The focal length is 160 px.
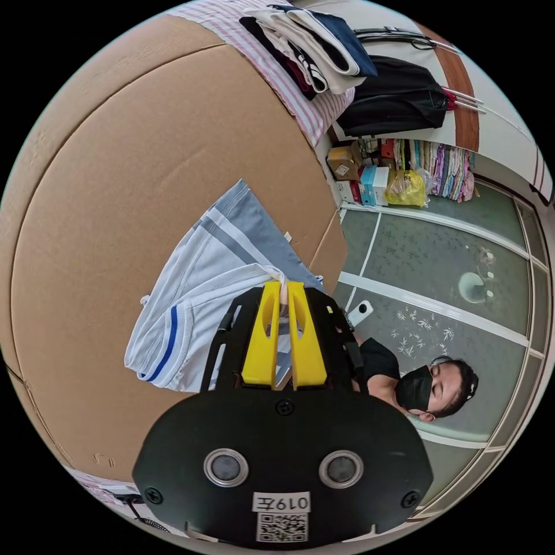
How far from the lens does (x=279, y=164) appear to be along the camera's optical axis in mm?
309

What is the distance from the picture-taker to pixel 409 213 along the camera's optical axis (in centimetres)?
153.8

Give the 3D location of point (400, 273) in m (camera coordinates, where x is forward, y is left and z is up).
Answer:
(1.434, -1.275, 0.088)

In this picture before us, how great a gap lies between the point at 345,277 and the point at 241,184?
1.709 meters

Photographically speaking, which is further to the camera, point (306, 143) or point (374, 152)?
point (374, 152)

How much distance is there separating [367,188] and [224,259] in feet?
7.048

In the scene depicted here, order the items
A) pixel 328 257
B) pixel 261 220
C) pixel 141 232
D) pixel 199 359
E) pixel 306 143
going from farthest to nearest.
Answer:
pixel 328 257
pixel 306 143
pixel 261 220
pixel 199 359
pixel 141 232

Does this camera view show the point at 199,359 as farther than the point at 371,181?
No

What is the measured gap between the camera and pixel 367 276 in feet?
5.329

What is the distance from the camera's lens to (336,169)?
5.443 ft

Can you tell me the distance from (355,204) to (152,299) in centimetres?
250.7

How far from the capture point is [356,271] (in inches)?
67.85

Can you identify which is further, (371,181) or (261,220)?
(371,181)

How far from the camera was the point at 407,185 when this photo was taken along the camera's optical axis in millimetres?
1309

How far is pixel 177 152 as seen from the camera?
6.55 inches

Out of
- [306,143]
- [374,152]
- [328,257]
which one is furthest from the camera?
[374,152]

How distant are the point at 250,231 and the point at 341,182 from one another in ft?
7.194

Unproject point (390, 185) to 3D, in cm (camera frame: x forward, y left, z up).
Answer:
(145.7, -131.5, 113.0)

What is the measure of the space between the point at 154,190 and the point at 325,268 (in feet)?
1.817

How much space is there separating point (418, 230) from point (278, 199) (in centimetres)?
201.3

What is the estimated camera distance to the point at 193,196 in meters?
0.212

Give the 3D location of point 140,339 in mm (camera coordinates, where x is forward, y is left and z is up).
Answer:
(185, 214, -88)

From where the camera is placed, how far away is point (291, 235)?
403mm
